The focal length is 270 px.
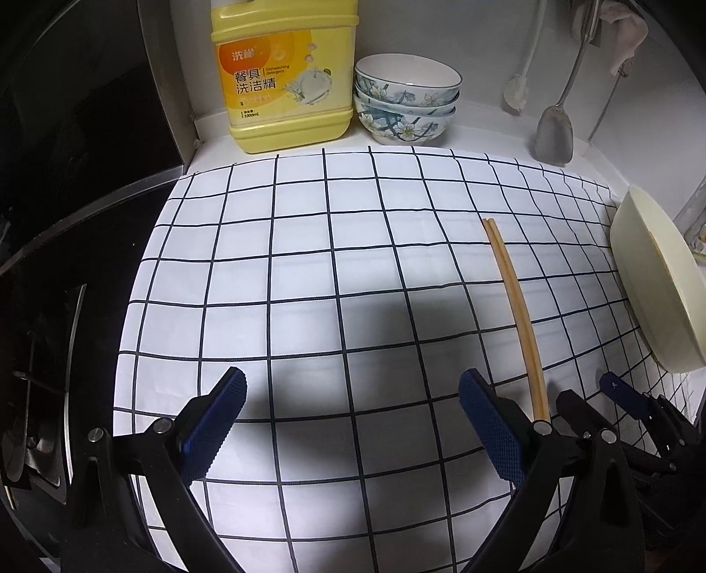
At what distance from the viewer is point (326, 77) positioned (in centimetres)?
20.2

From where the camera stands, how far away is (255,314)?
0.172 m

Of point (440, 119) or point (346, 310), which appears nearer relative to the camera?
point (346, 310)

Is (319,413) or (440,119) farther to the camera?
(440,119)

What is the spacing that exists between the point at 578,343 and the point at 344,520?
0.743 feet

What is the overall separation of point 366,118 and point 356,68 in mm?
59

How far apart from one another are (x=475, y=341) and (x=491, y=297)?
41 millimetres

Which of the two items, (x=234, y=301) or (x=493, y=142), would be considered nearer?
(x=234, y=301)

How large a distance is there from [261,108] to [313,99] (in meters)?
0.053

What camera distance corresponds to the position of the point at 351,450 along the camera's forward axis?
13.6 centimetres

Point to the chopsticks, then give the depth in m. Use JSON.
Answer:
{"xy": [514, 303], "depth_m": 0.185}

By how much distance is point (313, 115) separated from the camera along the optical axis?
0.236 m

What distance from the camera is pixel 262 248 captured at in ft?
0.651

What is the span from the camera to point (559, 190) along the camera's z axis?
0.261 m

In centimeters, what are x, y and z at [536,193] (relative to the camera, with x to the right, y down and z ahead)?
(22.1, -12.2, 25.4)

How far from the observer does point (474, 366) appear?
162mm

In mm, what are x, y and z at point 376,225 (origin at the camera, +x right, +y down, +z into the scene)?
(19, -56, 215)

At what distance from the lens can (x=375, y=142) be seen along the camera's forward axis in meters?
0.286
